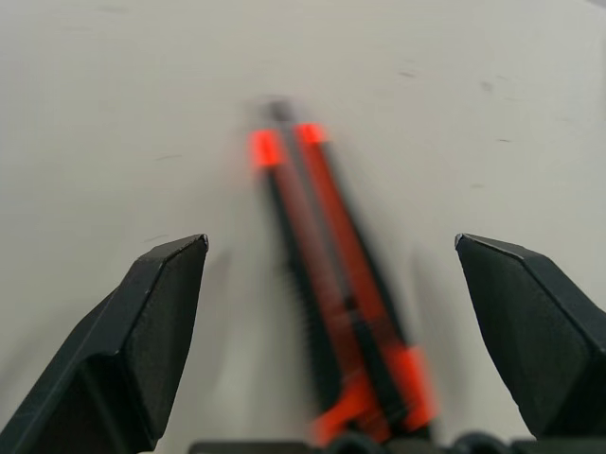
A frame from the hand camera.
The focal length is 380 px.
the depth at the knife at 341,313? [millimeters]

approx. 124 mm

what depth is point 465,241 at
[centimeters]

approx. 10.1 cm

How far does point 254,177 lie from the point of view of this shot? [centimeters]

approx. 15.4 cm

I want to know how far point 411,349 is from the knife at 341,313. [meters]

approx. 0.028 m

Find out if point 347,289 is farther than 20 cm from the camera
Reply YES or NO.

NO

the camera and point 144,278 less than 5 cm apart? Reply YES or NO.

NO

